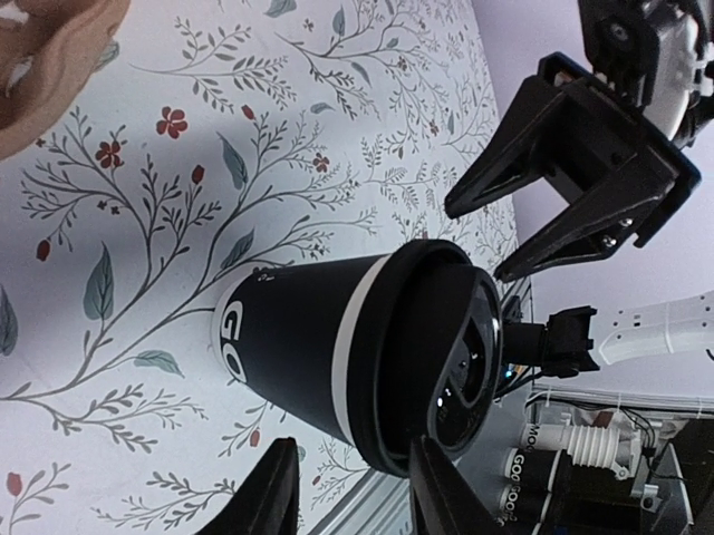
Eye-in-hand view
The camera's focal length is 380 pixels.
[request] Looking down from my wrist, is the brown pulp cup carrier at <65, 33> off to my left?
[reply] Yes.
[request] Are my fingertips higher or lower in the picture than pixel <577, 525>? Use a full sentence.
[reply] In the picture, the fingertips appear higher than pixel <577, 525>.
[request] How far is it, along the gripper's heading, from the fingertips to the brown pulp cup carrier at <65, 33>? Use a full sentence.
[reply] In the gripper's forward direction, the gap from the tips to the brown pulp cup carrier at <65, 33> measures 4.3 cm.
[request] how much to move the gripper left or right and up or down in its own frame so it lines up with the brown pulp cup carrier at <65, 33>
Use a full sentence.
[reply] The in-plane displacement from the gripper axis to the brown pulp cup carrier at <65, 33> amounts to 9.3 cm to the left and 11.8 cm up.
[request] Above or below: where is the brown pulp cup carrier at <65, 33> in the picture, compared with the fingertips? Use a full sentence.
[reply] The brown pulp cup carrier at <65, 33> appears above the fingertips in the picture.
